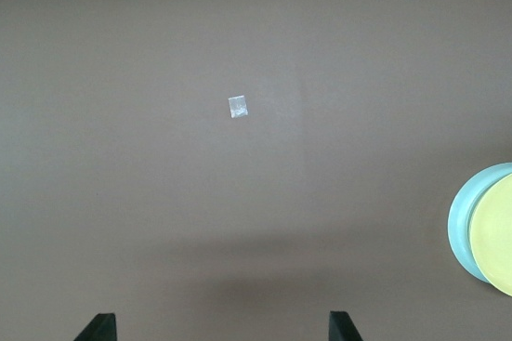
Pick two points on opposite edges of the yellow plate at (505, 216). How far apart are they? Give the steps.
True span ≈ 15.3 cm
Edge pixels: (504, 177), (504, 292)
Span in pixels = 292 - 177 = 115 px
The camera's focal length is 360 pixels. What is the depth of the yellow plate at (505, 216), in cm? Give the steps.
Distance = focal length * true span / span in pixels = 360 * 15.3 / 115 = 47.9 cm
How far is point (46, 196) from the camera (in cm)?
55.2
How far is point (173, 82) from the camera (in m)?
0.526
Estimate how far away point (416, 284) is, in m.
0.532
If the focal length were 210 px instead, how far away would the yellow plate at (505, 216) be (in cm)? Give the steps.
Distance = focal length * true span / span in pixels = 210 * 15.3 / 115 = 27.9 cm
